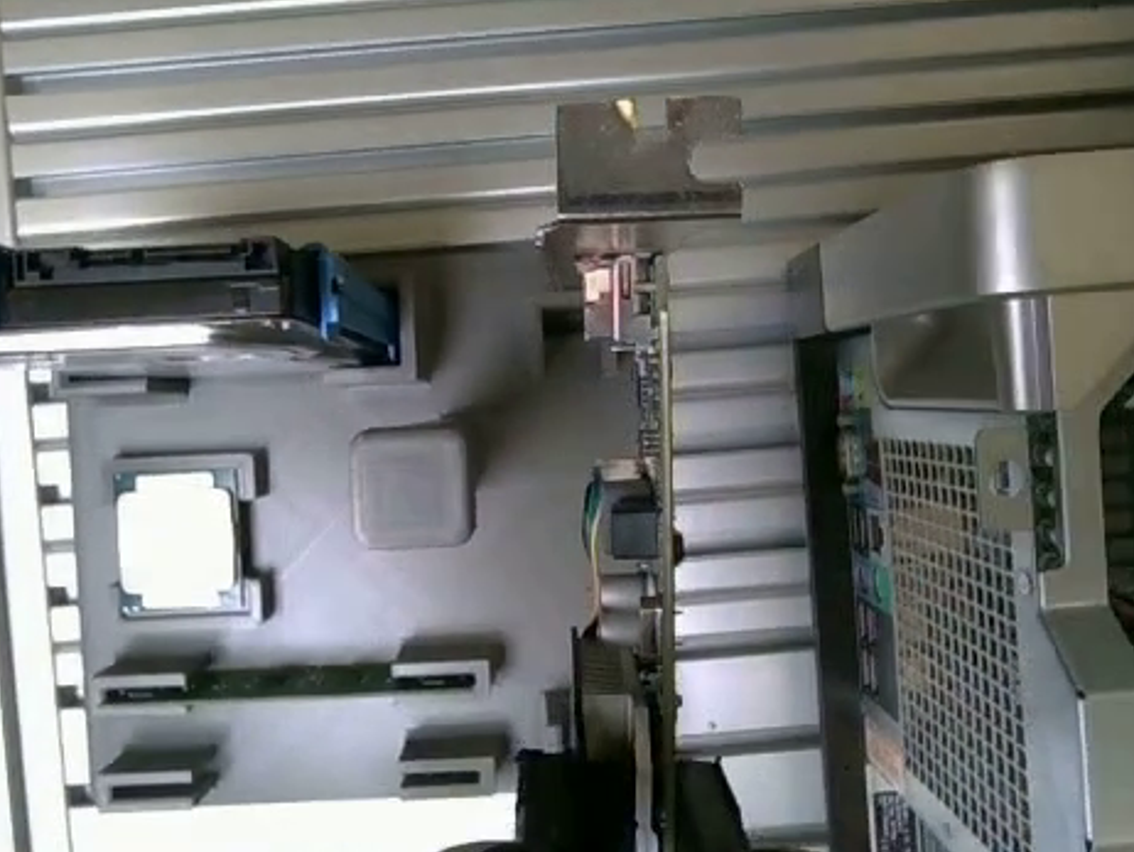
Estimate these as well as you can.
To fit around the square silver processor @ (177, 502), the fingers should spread 1.9 inches.
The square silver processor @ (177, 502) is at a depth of 14.0 inches.
